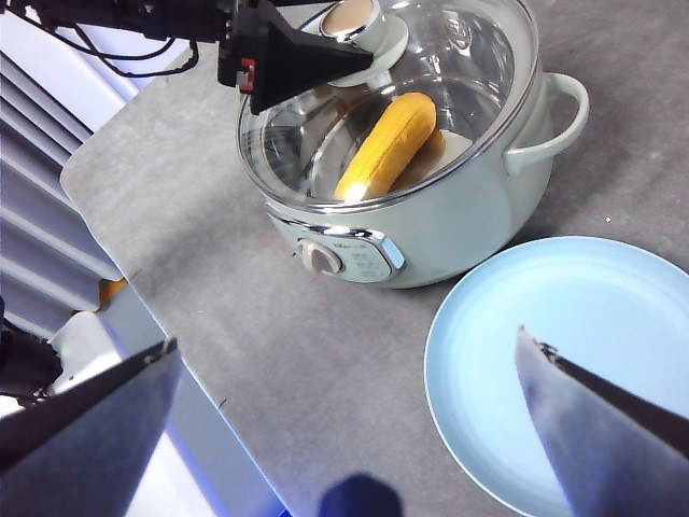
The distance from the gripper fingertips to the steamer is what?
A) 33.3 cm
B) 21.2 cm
B
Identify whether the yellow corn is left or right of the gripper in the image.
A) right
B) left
A
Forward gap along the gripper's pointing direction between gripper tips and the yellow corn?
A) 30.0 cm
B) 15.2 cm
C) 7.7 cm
A
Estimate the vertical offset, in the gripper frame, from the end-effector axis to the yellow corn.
Up by 1.2 cm
